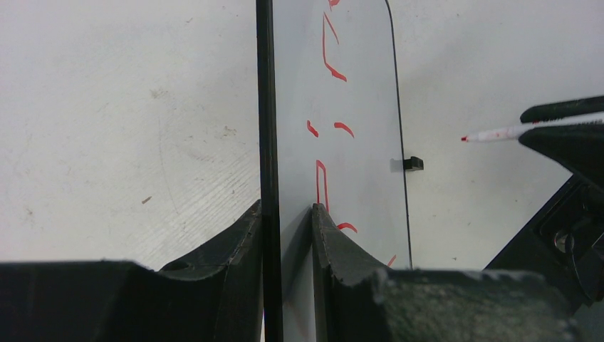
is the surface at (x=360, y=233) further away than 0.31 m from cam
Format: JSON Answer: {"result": false}
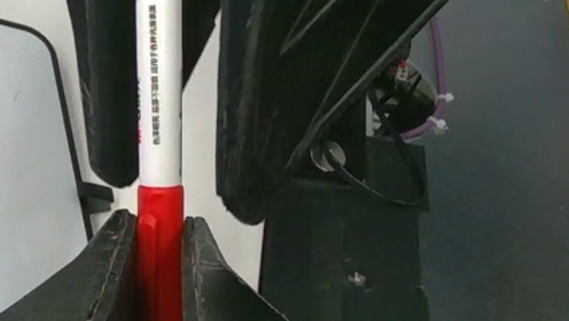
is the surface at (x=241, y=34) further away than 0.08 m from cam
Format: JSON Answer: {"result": true}
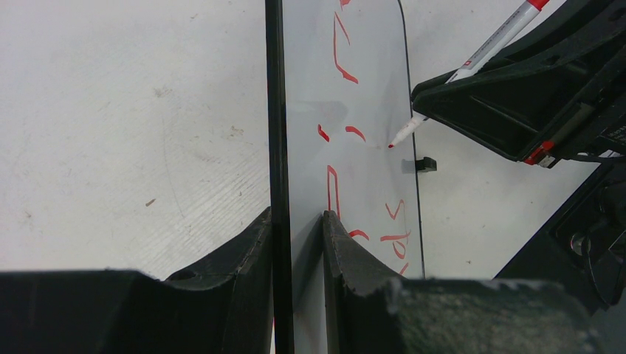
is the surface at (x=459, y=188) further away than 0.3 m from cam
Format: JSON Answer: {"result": true}
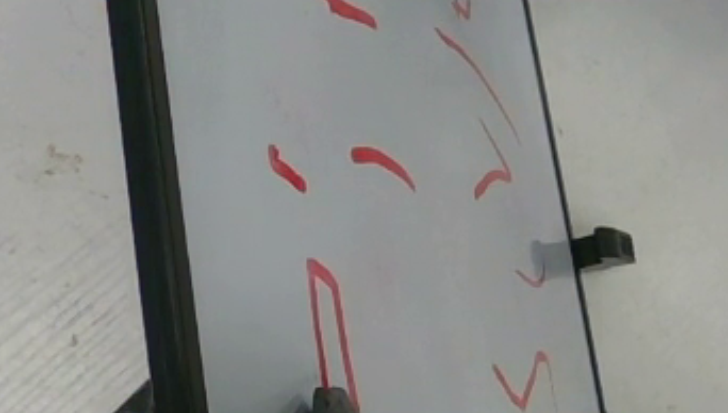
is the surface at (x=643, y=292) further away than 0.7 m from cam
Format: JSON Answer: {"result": false}
